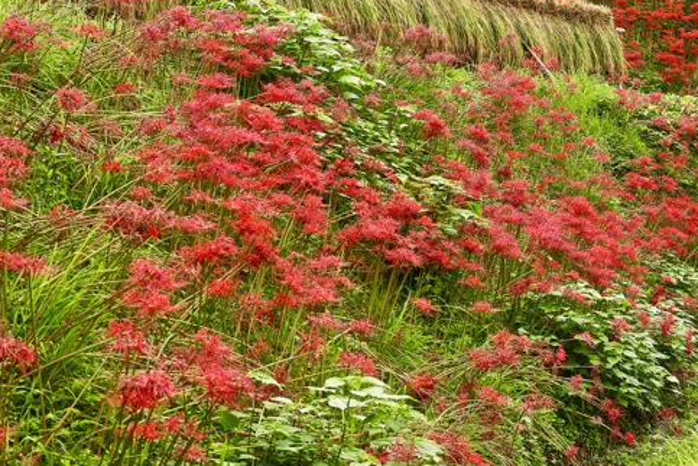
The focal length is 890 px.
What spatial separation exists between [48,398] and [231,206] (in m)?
0.89

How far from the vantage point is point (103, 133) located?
4854 millimetres

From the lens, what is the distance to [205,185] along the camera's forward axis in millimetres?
4603

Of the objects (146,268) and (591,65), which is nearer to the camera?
(146,268)

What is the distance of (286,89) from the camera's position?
5.64m

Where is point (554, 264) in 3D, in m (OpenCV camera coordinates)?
(1.37, 0.21, 5.82)

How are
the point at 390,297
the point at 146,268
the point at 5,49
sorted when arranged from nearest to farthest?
the point at 146,268 < the point at 5,49 < the point at 390,297

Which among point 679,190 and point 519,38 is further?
point 519,38

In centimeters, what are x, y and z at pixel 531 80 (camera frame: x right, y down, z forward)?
(159, -133, 756)

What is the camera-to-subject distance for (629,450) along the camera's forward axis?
5107 mm

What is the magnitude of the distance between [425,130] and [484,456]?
3178 mm

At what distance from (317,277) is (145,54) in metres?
2.35

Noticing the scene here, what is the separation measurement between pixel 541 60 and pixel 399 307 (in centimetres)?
653

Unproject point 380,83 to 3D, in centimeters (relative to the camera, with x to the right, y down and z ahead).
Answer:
(25, -114, 675)

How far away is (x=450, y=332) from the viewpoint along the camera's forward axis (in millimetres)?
5100

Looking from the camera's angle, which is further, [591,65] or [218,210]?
[591,65]

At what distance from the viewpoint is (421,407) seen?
427 centimetres

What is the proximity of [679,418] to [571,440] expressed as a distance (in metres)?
1.15

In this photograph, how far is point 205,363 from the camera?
271 centimetres

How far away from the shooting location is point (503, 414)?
444cm

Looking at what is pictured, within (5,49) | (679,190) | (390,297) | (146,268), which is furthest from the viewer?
(679,190)

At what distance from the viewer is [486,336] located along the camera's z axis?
521 cm

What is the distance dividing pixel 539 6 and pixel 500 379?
804cm
